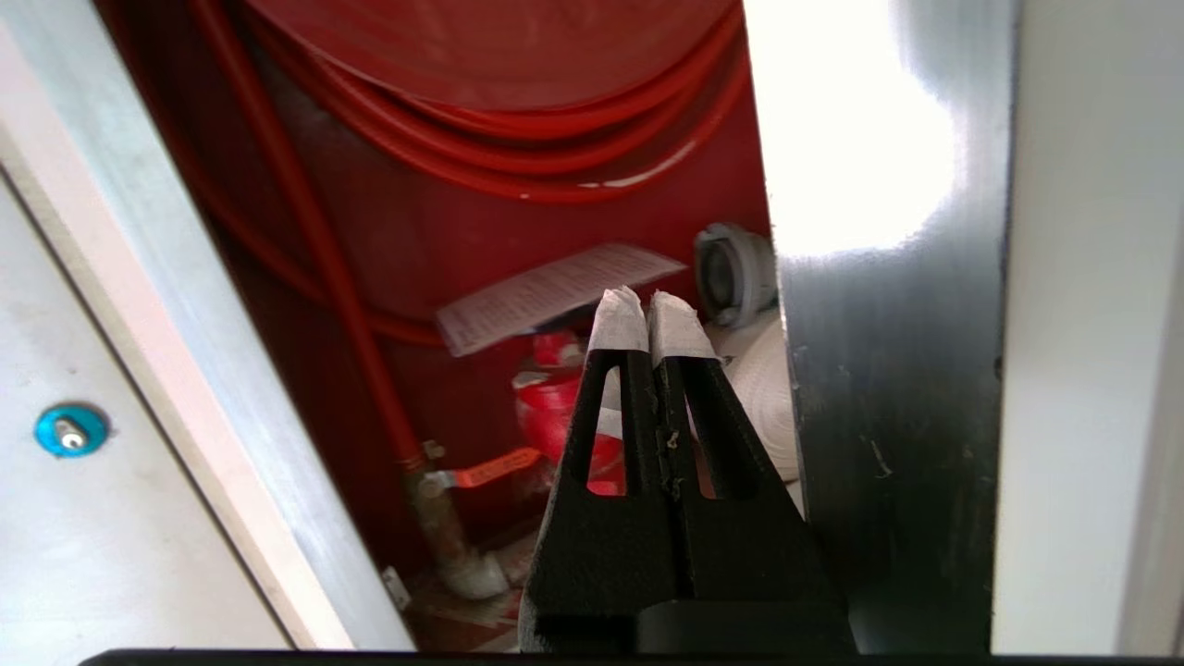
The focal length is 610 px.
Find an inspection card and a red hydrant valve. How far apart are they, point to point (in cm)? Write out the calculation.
Inspection card: pixel (555, 295), depth ≈ 50.0 cm
Red hydrant valve: pixel (555, 406), depth ≈ 52.0 cm
Difference in the image plane ≈ 9.4 cm
Depth difference = 52.0 - 50.0 = 2.0 cm
Distance = √(difference in the image plane² + depth difference²) = √(9.4² + 2.0²) = 9.6 cm
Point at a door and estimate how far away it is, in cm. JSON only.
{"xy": [124, 518], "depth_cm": 56.5}
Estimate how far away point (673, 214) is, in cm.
64.1
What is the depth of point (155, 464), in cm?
56.4
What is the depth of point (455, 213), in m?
0.559
